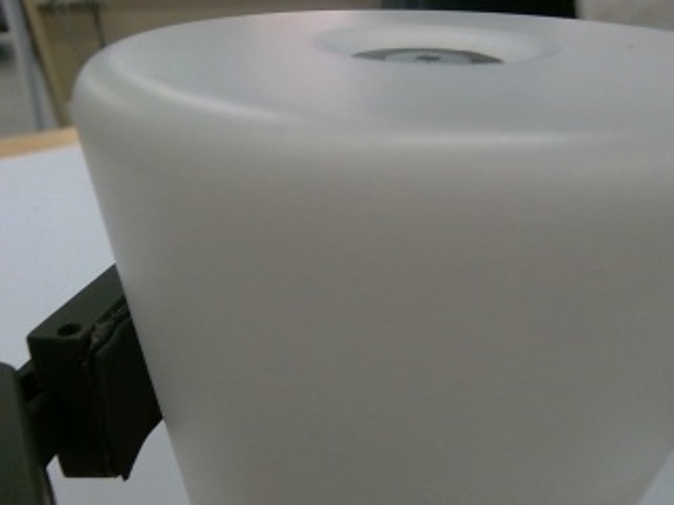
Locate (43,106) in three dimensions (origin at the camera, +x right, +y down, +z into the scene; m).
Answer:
(-0.915, -0.456, 1.431)

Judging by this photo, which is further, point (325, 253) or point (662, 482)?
point (662, 482)

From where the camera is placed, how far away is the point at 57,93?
137.3 centimetres

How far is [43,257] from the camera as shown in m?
0.23

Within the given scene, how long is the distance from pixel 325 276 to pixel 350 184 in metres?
0.01

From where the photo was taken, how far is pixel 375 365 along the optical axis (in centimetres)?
5.4

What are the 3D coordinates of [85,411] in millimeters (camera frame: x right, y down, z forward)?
(-39, 25, 71)

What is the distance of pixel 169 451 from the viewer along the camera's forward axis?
0.500 feet

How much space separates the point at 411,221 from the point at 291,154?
14 millimetres

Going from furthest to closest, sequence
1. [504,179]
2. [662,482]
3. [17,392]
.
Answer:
[662,482]
[17,392]
[504,179]

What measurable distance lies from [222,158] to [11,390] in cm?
4.7

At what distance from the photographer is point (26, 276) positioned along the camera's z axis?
0.722ft

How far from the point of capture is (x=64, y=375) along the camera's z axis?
6.9 cm

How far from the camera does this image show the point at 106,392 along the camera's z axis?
7.1 centimetres

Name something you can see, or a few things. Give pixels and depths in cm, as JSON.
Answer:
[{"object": "cup", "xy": [447, 276], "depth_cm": 4.8}]

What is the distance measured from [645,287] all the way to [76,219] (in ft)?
0.92

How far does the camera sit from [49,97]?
142.4 centimetres
